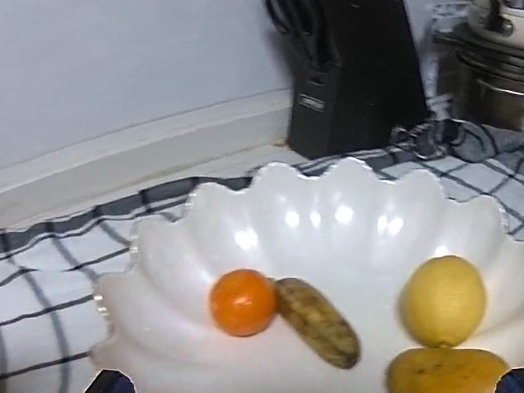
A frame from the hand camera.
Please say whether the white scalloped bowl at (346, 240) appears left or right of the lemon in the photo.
left
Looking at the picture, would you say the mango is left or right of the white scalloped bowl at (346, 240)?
right
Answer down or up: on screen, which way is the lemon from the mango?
up
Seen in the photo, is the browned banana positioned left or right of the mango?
left
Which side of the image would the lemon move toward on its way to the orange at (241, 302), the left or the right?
left
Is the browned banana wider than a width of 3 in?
no
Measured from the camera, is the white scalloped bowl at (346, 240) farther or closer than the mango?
farther
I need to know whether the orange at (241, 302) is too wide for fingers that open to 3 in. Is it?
no
